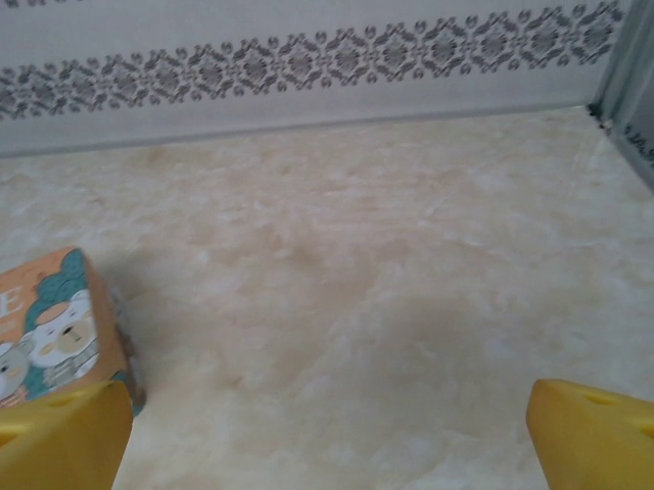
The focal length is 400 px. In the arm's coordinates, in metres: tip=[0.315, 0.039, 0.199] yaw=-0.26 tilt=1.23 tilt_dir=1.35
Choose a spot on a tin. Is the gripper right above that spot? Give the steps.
Tin: at (56, 327)
Where the gripper would land: below the image
Error right in the image ≈ -0.194 m
Error up in the image ≈ 0.110 m
Image right, in the arm's axes = (cos(yaw), sin(yaw)) = (cos(-0.26), sin(-0.26)) = (0.966, -0.257)
Image up, in the arm's axes = (-sin(yaw), cos(yaw)) = (0.257, 0.966)
Move = error right × image right + error up × image up = -0.194 × (0.966, -0.257) + 0.110 × (0.257, 0.966) = (-0.159, 0.156) m
Target = tip + move = (0.315, 0.039) + (-0.159, 0.156) = (0.156, 0.195) m
Distance to move = √((-0.159)² + 0.156²) = 0.223 m
Lined up (within 0.02 m)? 0.223 ≥ 0.02, so no
